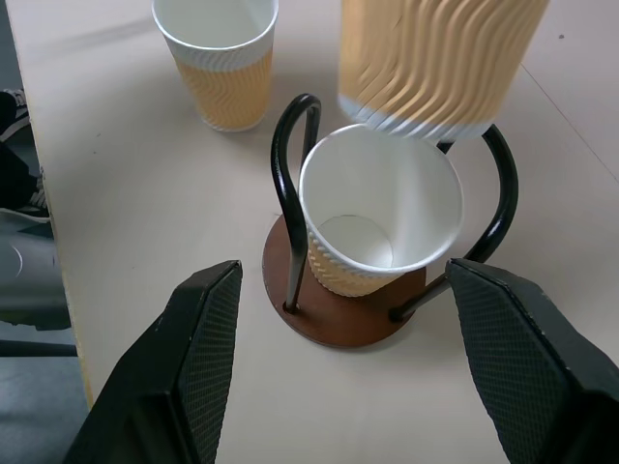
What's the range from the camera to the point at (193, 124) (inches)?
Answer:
11.5
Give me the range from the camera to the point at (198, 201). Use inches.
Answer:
10.6
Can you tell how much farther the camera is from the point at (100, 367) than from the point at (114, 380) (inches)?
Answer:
6.4
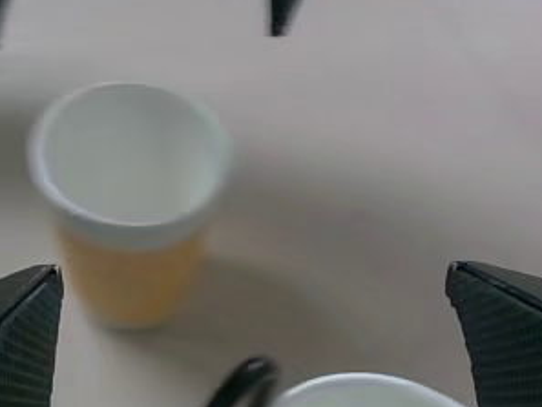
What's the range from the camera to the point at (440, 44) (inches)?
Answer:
19.2
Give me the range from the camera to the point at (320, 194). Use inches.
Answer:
15.0
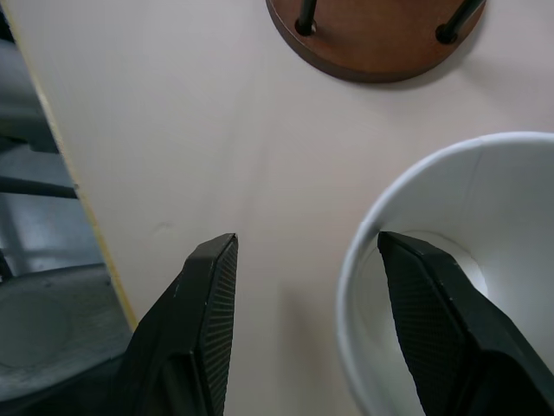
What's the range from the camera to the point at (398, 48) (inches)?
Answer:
6.2
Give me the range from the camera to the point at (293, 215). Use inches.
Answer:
6.1
